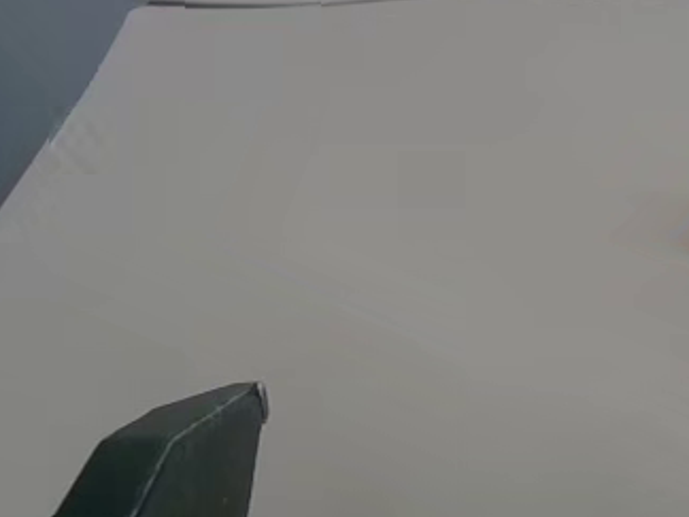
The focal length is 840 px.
**Question:** How far away does pixel (132,488) sit from the point where this was shot? Use centimetres. Return JSON.
**Answer:** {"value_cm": 6.9}

**Question:** In this picture, how far from the camera is pixel (181,409)? Use centimetres. Return JSON.
**Answer:** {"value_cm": 8.8}

**Question:** What is the Euclidean distance between pixel (115,54) and pixel (145,513)? Use centimetres. Return JSON.
**Answer:** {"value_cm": 32.1}

**Question:** Need depth of pixel (135,492) from the camera. Use centimetres. Return JSON.
**Answer:** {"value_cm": 6.8}

